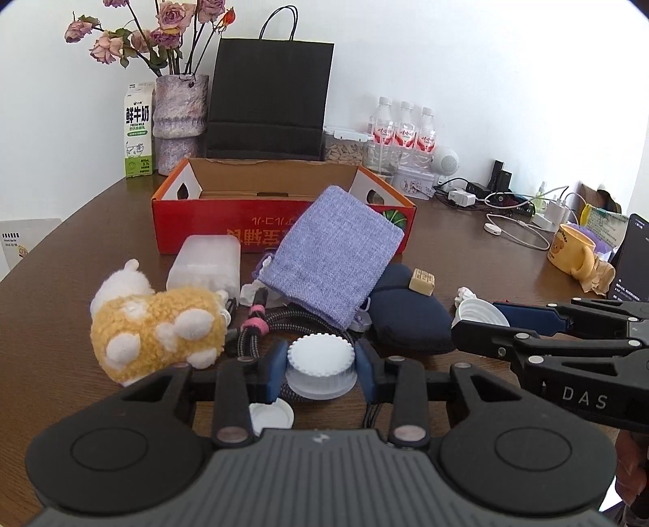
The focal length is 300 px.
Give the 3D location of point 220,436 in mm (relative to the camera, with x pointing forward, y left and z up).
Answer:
(58, 23, -37)

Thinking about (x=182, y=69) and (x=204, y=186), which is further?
(x=182, y=69)

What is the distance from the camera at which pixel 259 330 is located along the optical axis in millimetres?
230

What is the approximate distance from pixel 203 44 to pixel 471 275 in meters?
0.781

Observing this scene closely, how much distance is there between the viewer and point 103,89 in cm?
55.7

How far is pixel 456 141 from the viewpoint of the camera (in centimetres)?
77.4

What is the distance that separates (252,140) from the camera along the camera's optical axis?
2.034 feet

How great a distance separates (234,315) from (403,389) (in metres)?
0.196

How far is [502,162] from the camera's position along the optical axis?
79.8cm

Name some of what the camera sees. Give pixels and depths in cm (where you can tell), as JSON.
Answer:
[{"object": "purple pouch", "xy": [333, 260], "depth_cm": 28.0}, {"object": "yellow plush toy", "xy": [158, 328], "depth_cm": 17.4}, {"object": "bench", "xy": [487, 260], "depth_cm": 45.8}, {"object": "dark blue case", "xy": [410, 320], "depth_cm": 23.5}, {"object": "ridged white bottle cap", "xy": [321, 357], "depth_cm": 14.3}, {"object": "braided cable", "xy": [260, 328]}]

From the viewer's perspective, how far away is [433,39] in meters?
0.605

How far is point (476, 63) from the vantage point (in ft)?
2.109

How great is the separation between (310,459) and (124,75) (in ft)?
3.026

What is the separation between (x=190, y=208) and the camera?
31.3 cm

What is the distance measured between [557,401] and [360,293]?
19.7 centimetres

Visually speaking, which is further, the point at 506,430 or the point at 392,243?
the point at 392,243

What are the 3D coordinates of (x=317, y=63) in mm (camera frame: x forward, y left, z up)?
(537, 11, 447)

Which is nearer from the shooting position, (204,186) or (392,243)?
(392,243)
